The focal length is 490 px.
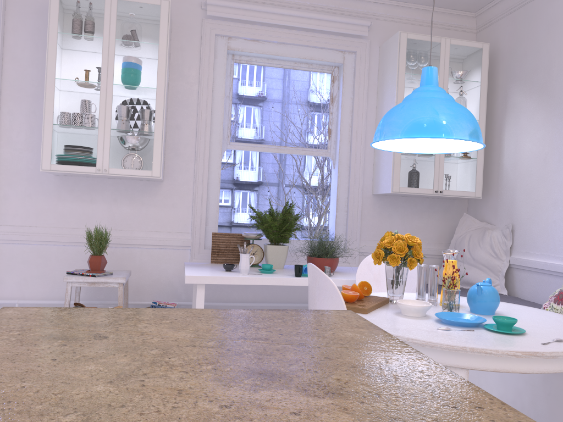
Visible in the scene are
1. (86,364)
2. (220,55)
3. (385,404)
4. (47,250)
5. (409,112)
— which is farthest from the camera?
(220,55)

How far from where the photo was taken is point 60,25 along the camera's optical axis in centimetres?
340

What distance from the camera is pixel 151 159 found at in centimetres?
354

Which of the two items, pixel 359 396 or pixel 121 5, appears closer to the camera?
pixel 359 396

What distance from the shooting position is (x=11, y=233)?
3692 millimetres

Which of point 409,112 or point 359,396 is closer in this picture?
point 359,396

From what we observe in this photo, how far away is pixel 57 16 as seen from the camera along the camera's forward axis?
3398 millimetres

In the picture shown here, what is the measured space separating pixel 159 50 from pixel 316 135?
1525 millimetres

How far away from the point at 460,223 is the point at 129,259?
2.82m

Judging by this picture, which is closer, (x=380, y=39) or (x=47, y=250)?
(x=47, y=250)

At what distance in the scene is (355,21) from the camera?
13.6 ft

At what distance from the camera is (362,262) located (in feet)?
10.0

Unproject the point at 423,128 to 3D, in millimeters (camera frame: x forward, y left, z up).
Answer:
(2260, -659, 384)

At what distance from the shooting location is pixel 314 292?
1853mm

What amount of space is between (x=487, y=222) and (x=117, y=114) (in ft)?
10.3

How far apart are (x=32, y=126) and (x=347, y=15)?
2747mm

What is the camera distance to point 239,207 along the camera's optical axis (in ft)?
24.3

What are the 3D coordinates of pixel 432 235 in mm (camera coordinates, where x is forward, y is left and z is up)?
(4431, -1376, -222)

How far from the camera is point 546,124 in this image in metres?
3.59

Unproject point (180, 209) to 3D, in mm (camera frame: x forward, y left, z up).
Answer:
(3970, 826, 16)

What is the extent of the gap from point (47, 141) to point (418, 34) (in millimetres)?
2959

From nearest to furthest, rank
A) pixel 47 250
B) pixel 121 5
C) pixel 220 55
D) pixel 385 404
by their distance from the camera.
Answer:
pixel 385 404 < pixel 121 5 < pixel 47 250 < pixel 220 55

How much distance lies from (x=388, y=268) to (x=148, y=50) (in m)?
2.38
